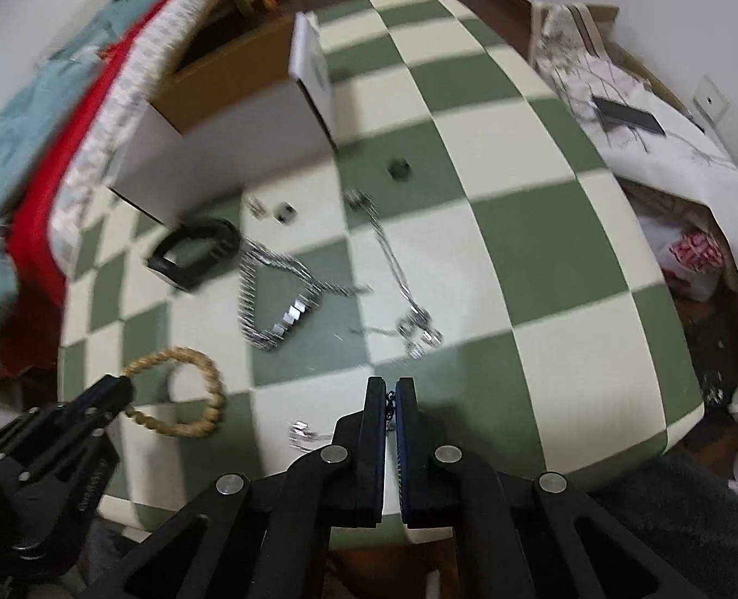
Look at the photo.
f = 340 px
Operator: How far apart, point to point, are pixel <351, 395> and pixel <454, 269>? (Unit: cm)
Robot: 8.9 centimetres
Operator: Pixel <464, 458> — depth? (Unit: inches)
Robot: 2.7 inches
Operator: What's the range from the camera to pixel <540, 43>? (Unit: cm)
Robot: 47.2 centimetres
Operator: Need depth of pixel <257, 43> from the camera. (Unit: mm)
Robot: 224 millimetres
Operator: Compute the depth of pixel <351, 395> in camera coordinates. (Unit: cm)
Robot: 17.5 centimetres
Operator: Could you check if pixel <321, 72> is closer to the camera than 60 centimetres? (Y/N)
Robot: Y
